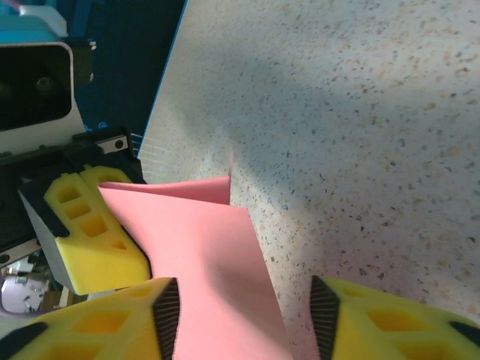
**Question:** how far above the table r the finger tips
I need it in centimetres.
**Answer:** Around 7.6 cm

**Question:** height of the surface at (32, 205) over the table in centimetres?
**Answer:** Around 14.2 cm

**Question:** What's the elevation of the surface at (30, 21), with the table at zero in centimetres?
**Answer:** Around 15.8 cm

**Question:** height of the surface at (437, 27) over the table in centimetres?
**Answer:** Around 0.0 cm

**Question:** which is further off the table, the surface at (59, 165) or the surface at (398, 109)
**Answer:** The surface at (59, 165)

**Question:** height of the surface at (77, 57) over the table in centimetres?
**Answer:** Around 13.9 cm

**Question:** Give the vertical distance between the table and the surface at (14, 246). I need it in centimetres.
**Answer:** Around 14.8 cm

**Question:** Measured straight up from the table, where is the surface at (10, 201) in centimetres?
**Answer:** Around 15.3 cm

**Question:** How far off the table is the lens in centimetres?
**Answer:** Around 13.0 cm

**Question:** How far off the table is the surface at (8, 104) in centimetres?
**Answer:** Around 16.0 cm

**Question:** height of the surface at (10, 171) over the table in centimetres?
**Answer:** Around 15.5 cm

